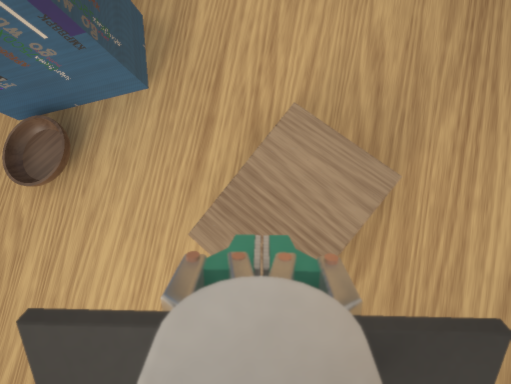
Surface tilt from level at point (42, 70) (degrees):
90 deg
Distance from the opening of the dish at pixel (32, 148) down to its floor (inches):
0.4 in
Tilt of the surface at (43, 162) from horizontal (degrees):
0 deg
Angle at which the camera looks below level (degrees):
74 deg
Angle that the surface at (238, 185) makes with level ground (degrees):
0 deg
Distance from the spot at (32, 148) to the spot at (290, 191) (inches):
7.8 in
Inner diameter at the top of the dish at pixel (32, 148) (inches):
1.9 in
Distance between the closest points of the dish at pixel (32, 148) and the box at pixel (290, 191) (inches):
4.3 in
